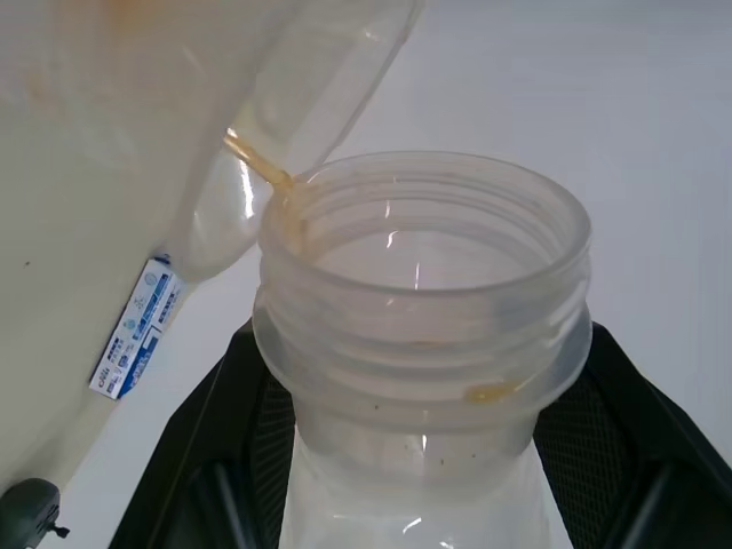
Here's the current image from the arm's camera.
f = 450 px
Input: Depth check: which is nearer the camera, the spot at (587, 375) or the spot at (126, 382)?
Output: The spot at (587, 375)
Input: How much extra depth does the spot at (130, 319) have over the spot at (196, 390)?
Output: 390 mm
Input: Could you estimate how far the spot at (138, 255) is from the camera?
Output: 422 mm
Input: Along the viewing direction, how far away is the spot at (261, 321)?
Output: 74 mm
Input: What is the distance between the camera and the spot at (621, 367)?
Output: 70 mm
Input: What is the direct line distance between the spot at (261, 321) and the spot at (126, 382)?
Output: 478 mm
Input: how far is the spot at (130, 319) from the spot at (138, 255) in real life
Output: 77 mm
